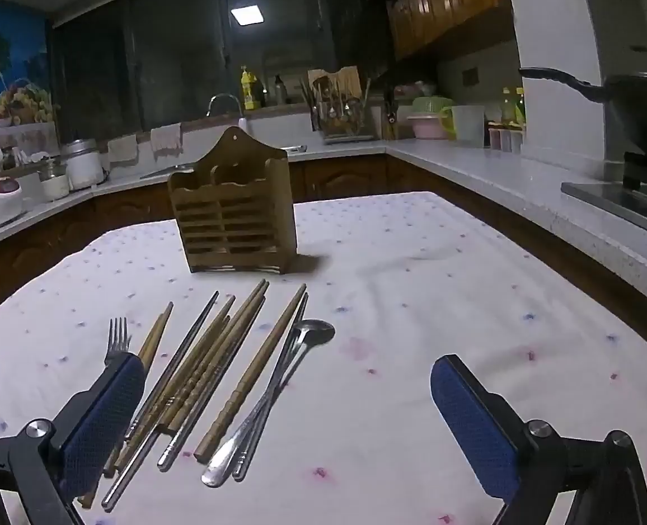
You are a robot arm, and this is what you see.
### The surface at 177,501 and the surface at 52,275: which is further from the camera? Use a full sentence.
Checking the surface at 177,501 against the surface at 52,275, the farther from the camera turns out to be the surface at 52,275.

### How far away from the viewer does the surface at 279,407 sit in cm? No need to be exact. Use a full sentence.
The photo places the surface at 279,407 at a depth of 21 centimetres.

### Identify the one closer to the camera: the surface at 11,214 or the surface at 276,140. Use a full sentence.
Looking at the surface at 11,214 and the surface at 276,140, what sits nearer the lens is the surface at 11,214.

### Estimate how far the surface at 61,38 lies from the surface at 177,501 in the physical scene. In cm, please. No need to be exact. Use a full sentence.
The surface at 61,38 lies at a distance from the surface at 177,501 of about 299 centimetres.

